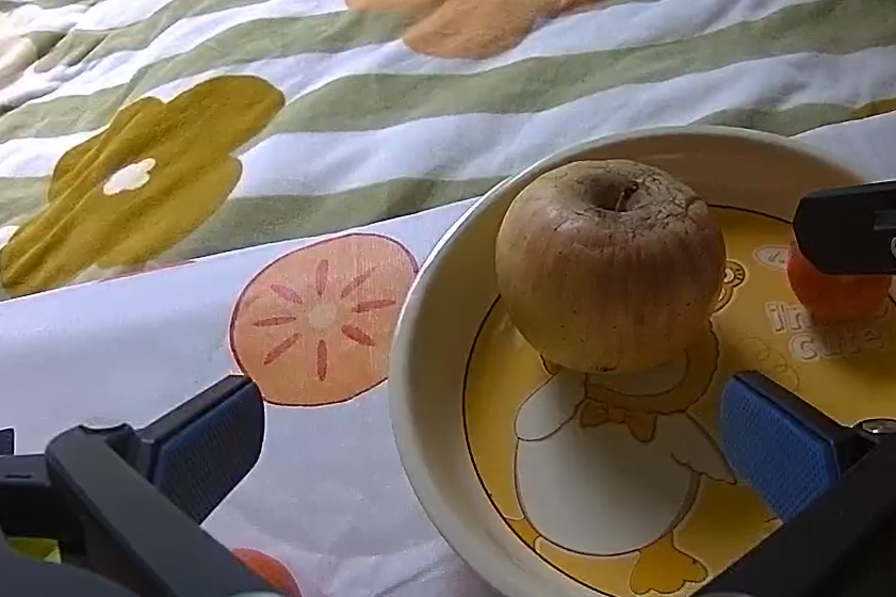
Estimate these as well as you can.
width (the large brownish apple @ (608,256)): 2.8 inches.
